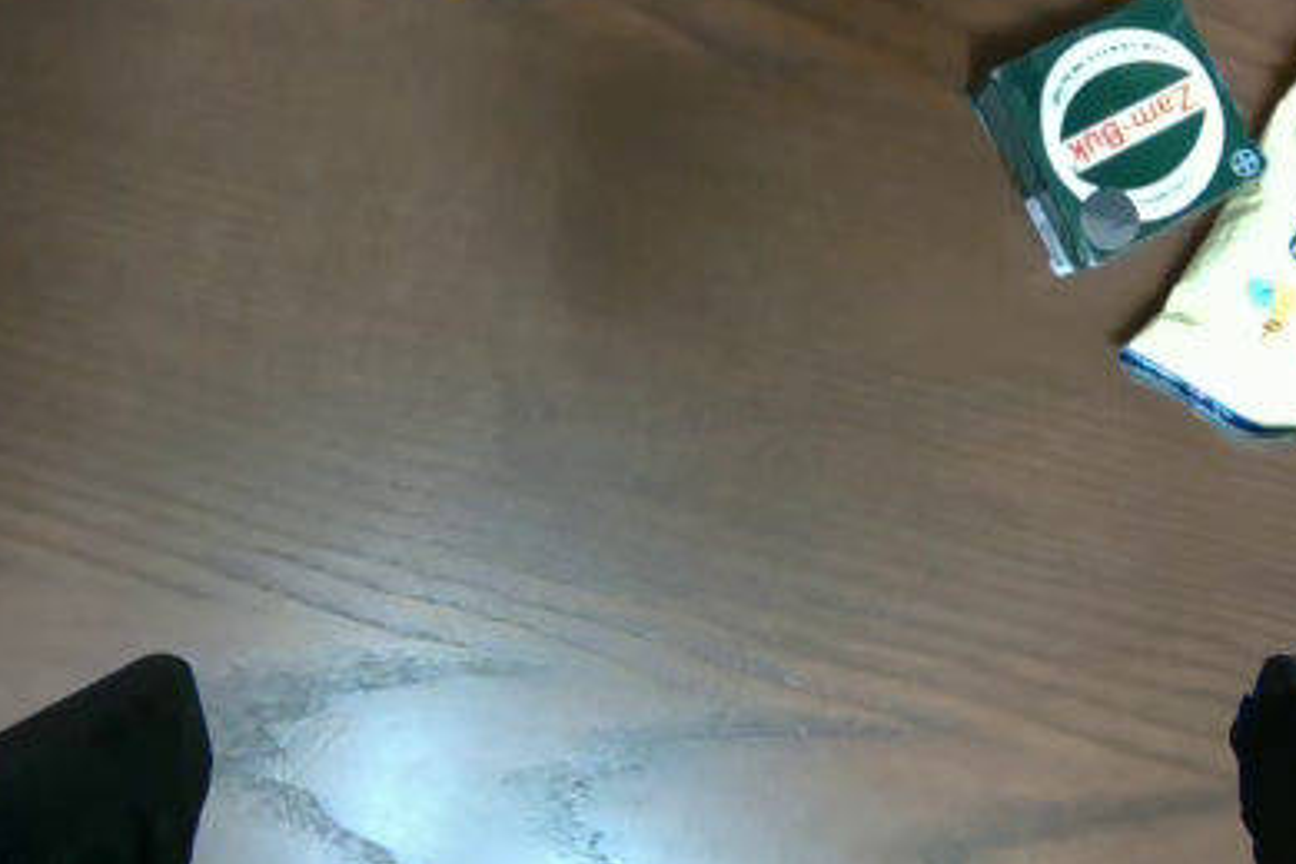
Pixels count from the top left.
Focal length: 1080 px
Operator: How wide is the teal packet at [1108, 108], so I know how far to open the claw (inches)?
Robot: approx. 2.6 inches
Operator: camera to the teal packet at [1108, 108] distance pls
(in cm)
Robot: approx. 30.6 centimeters
